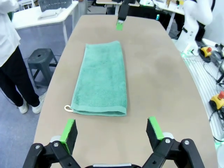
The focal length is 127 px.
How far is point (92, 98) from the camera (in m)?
0.399
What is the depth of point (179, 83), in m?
0.475
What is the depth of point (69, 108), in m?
0.382
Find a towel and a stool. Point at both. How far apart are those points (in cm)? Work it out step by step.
Towel: pixel (101, 82), depth ~ 44.9 cm
Stool: pixel (42, 59), depth ~ 120.2 cm
Gap across the image ~ 75.7 cm
Depth gap = 120.2 - 44.9 = 75.3 cm
Distance = sqrt(gap across the image**2 + depth gap**2) = sqrt(75.7**2 + 75.3**2) = 106.8 cm
